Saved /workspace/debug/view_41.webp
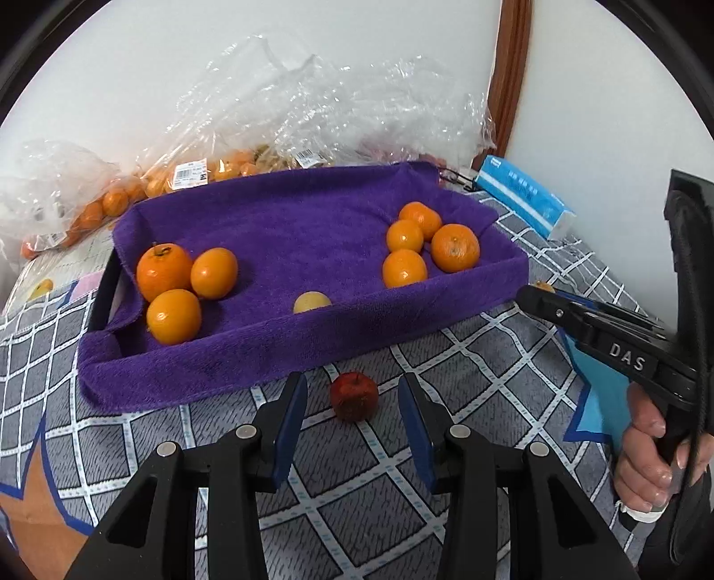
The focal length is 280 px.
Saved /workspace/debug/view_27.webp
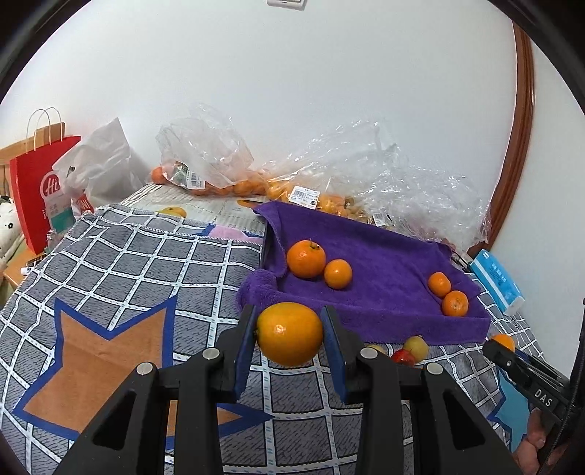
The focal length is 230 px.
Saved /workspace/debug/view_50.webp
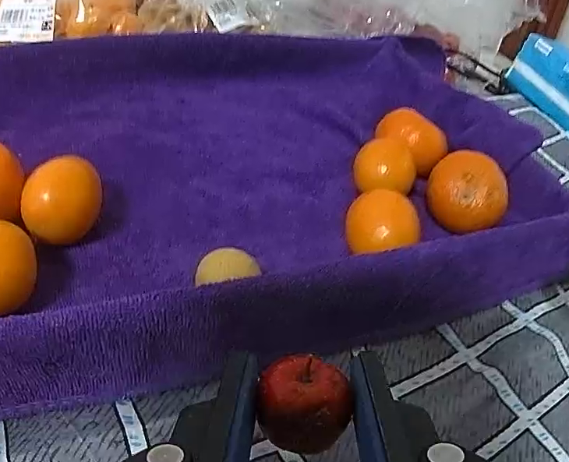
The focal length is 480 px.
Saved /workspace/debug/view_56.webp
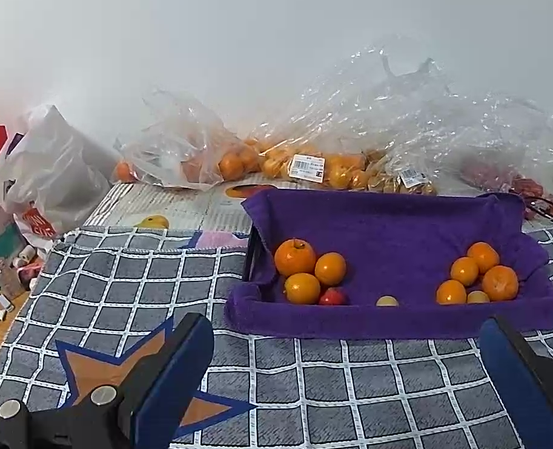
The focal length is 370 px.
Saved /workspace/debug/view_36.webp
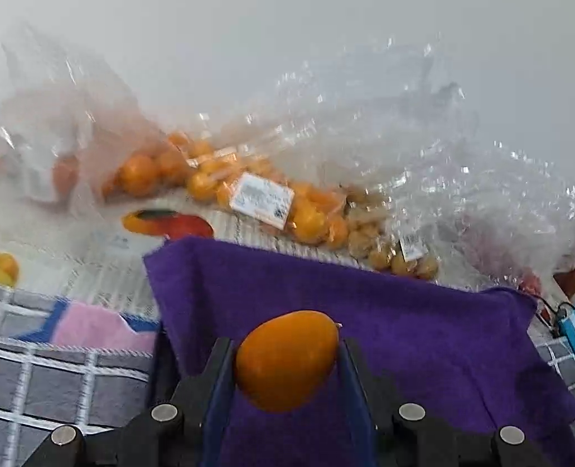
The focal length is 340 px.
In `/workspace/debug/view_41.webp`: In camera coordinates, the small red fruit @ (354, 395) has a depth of 5 inches.
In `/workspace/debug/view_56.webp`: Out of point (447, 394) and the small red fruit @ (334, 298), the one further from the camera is the small red fruit @ (334, 298).
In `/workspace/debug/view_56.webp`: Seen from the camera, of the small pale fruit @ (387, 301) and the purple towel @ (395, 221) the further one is the purple towel.
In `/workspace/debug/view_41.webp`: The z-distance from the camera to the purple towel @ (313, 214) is 10 inches.
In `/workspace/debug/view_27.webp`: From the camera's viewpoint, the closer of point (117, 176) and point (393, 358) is point (393, 358).
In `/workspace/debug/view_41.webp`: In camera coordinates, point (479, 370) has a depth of 6 inches.
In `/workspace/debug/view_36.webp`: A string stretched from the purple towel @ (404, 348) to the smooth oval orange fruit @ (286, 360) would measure 7 inches.
